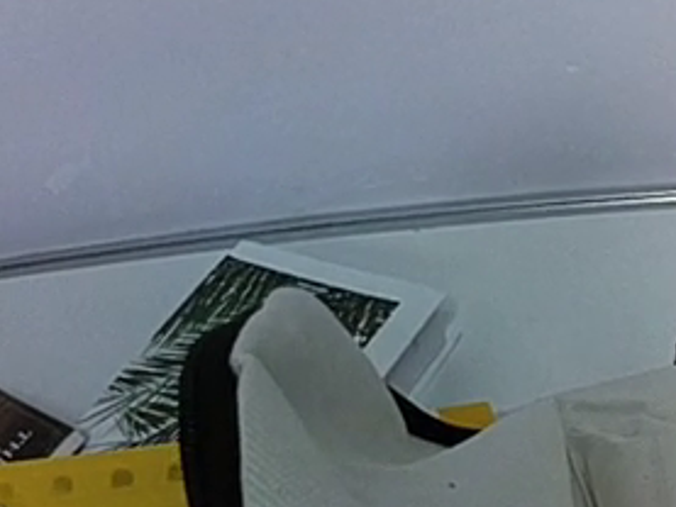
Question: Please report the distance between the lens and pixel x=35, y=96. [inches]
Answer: 27 in.

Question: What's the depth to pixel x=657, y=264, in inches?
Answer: 20 in.

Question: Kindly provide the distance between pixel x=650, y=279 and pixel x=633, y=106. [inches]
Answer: 5 in.

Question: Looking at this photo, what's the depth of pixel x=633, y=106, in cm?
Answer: 56 cm.

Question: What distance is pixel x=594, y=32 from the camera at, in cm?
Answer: 53 cm.

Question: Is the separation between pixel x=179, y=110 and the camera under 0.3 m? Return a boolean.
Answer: False

